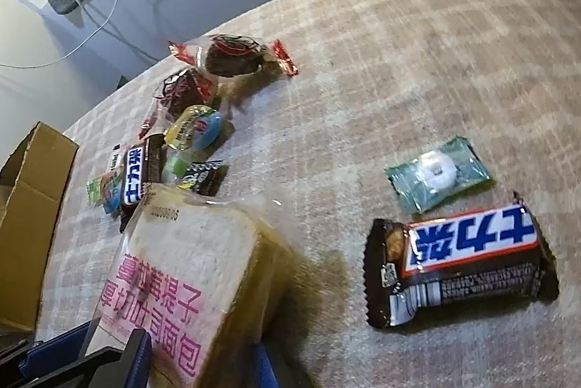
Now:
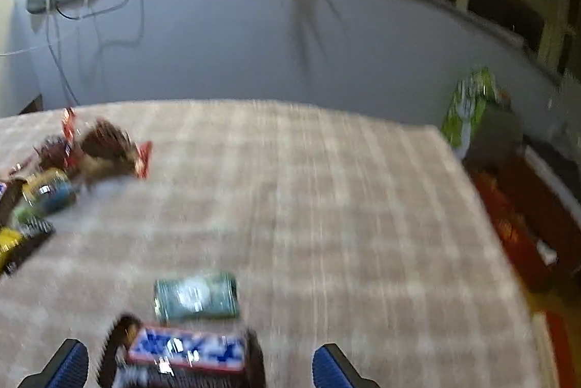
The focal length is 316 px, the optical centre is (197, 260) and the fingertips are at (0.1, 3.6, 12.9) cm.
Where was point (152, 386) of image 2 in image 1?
[448, 299]
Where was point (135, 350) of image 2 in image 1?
[412, 260]
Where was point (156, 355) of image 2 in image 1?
[442, 257]
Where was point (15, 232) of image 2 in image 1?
[177, 187]
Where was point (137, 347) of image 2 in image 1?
[413, 255]
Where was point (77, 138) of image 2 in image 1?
[200, 63]
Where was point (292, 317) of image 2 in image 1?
[541, 168]
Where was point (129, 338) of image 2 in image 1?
[393, 250]
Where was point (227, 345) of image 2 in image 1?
[513, 217]
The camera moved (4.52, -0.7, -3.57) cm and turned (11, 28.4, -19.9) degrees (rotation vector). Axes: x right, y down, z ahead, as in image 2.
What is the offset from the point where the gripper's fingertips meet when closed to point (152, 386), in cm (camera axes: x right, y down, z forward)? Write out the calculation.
Match in image 1: (448, 299)
Lens distortion: too large to triangulate
Estimated depth ≈ 13.5 cm
Right of the camera ≈ -2.0 cm
Down from the camera ≈ 5.7 cm
Offset = (right, down, depth) − fingertips = (-2.0, 5.7, 13.5) − (0.1, 3.6, 12.9) = (-2.1, 2.1, 0.6) cm
Between the fingers? no
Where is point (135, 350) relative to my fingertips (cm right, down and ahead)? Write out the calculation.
Match in image 1: (412, 260)
Lens distortion: too large to triangulate
Estimated depth ≈ 14.2 cm
Right of the camera ≈ -2.9 cm
Down from the camera ≈ 4.2 cm
Offset = (right, down, depth) − fingertips = (-2.9, 4.2, 14.2) − (0.1, 3.6, 12.9) = (-3.0, 0.6, 1.3) cm
Between the fingers? maybe
